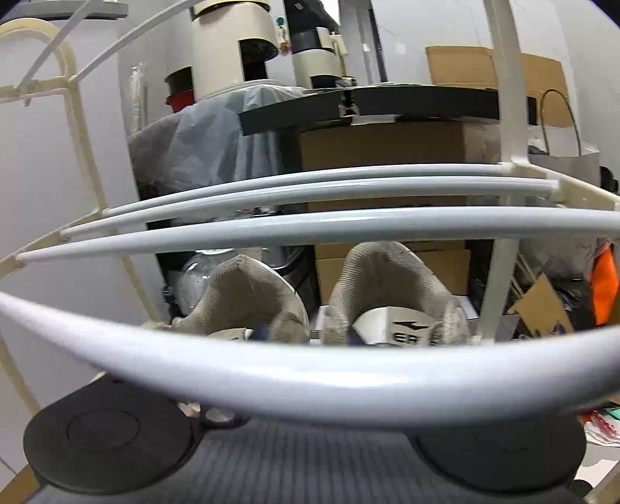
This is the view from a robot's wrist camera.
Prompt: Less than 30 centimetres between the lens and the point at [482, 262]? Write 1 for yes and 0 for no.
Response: 0

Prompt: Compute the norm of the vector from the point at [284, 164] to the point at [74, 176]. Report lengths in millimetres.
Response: 366

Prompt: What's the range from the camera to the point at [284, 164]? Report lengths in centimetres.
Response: 50.1

